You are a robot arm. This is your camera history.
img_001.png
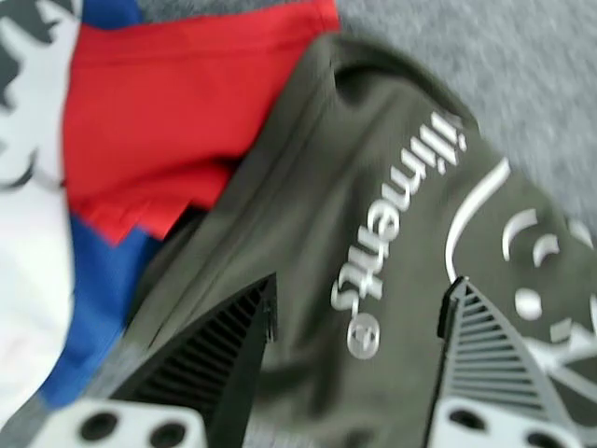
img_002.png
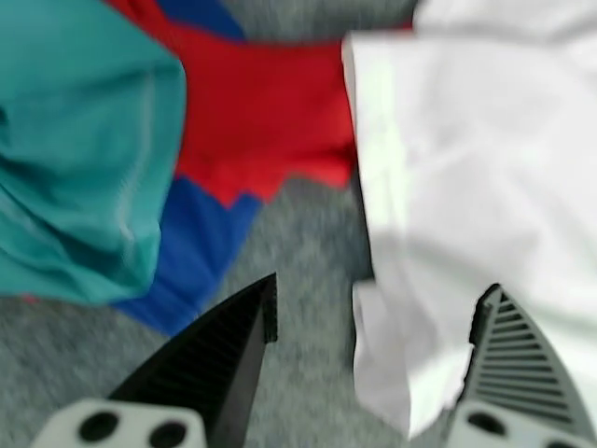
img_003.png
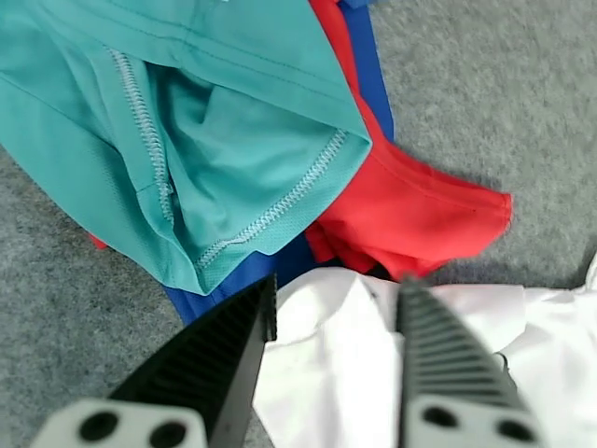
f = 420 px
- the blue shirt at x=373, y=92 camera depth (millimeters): 240
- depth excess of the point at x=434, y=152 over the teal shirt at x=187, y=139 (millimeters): 59
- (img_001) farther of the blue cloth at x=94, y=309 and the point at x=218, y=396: blue cloth at x=94, y=309
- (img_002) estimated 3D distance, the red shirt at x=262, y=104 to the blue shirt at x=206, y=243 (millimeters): 71
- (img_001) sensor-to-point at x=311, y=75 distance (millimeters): 160
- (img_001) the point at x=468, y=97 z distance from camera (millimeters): 200
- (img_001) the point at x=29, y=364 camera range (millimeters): 156
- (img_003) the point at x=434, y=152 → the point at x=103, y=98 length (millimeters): 179
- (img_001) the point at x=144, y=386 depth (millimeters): 83
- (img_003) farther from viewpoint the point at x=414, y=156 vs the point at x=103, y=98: point at x=414, y=156
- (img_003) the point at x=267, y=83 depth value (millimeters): 179
